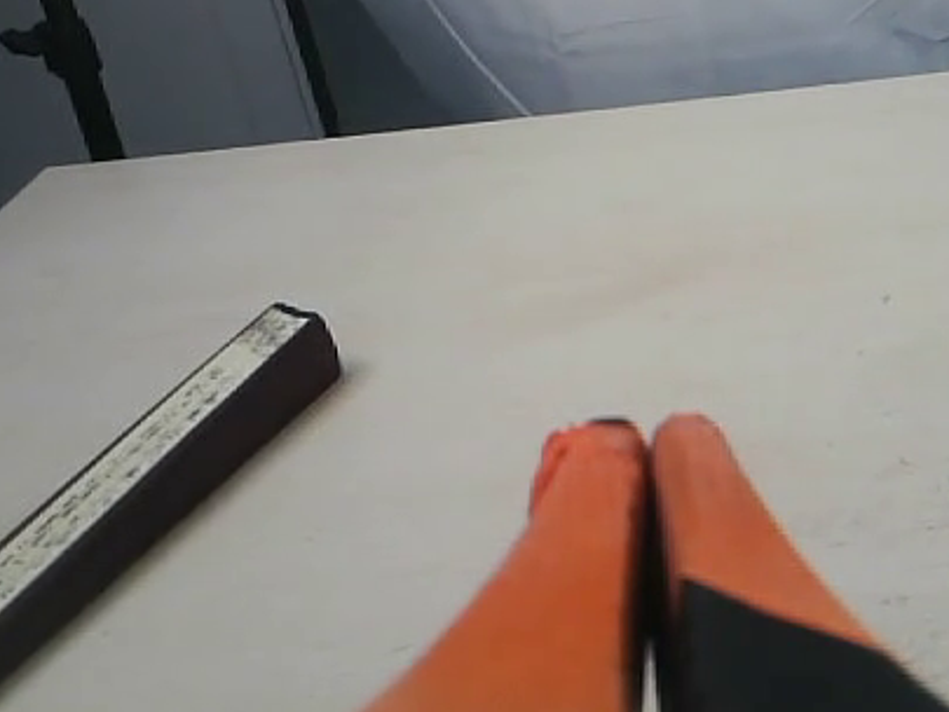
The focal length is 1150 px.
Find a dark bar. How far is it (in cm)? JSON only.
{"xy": [101, 511], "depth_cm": 37.8}
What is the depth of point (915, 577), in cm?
34.5
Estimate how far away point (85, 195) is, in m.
0.663
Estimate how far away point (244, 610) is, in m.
0.369
